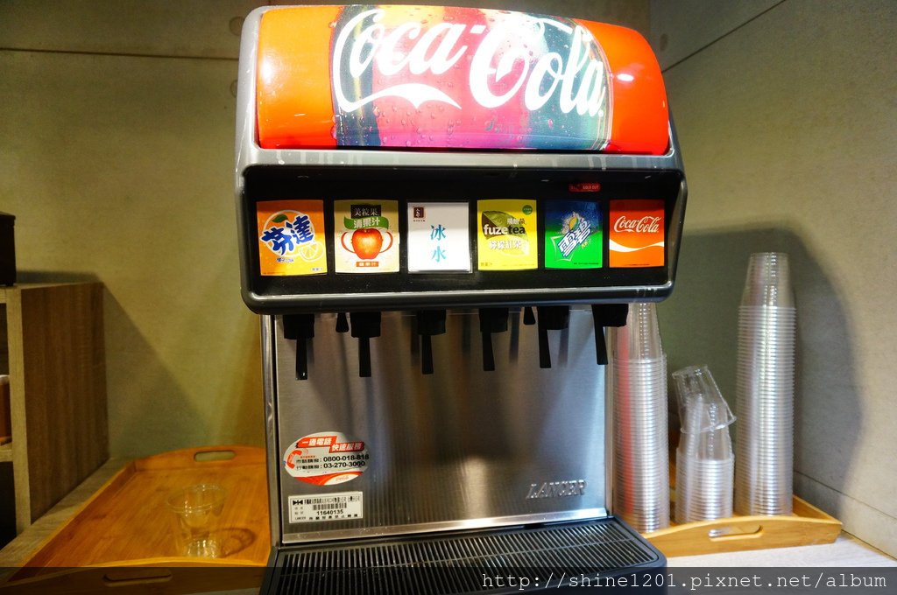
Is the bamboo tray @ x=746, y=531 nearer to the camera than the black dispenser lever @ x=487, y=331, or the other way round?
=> the black dispenser lever
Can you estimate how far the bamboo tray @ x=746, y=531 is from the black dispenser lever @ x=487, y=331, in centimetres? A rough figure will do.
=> roughly 49 cm
